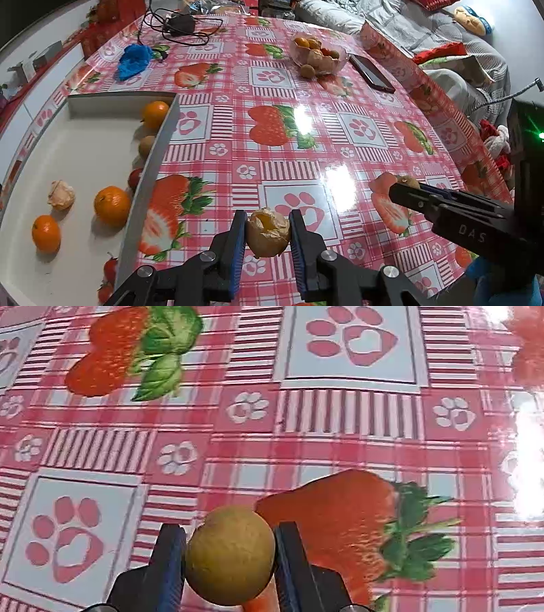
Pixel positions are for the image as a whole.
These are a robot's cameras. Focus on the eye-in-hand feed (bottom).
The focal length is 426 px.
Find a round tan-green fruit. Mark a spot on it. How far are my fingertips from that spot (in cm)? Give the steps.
Where the fingertips would meet: pixel (232, 542), depth ≈ 12.9 cm
Round tan-green fruit: pixel (230, 555), depth ≈ 9.8 cm
Ahead = object depth − fingertip depth = 9.8 − 12.9 = -3.1 cm
Right of the fingertips ≈ -0.1 cm
Down from the fingertips ≈ -0.5 cm
Distance = √(ahead² + right² + down²) = √((-3.1)² + (-0.1)² + (-0.5)²) = 3.1 cm
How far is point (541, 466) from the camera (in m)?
0.146
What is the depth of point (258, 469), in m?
0.181
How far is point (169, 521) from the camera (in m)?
0.178
